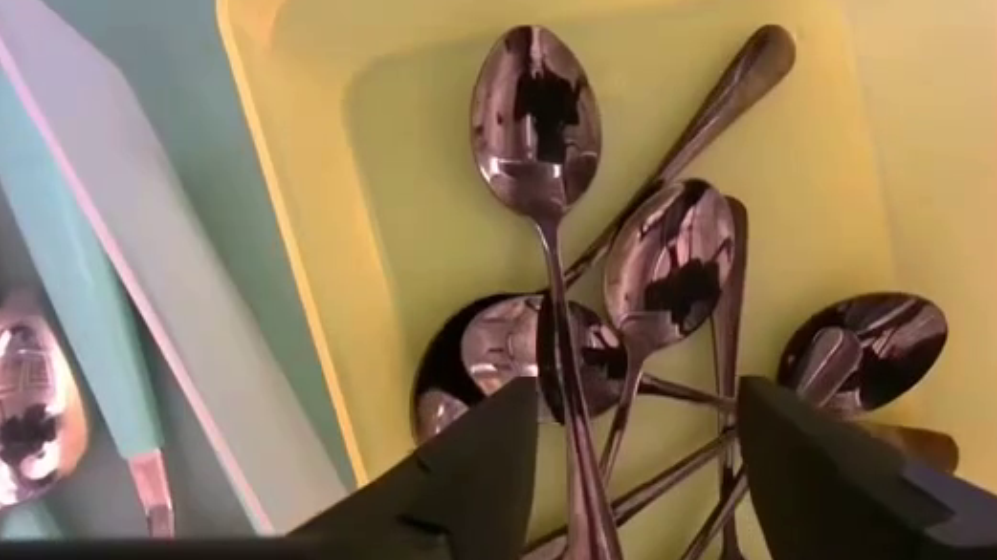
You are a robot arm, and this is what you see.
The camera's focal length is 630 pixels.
<question>The yellow tray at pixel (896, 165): how do the jaws need to move on all three axes to get there? Round it. Say it as you would aloud.</question>
<answer>Right nine centimetres, up three centimetres, forward eleven centimetres</answer>
<question>How much farther forward along the approach axis is the shiny silver spoon at pixel (33, 404) than the fingertips? Round it. Say it as you would aloud.</question>
<answer>Five centimetres</answer>
<question>I need to center on the shiny silver spoon at pixel (33, 404). Shift left or right?</question>
<answer>Left</answer>
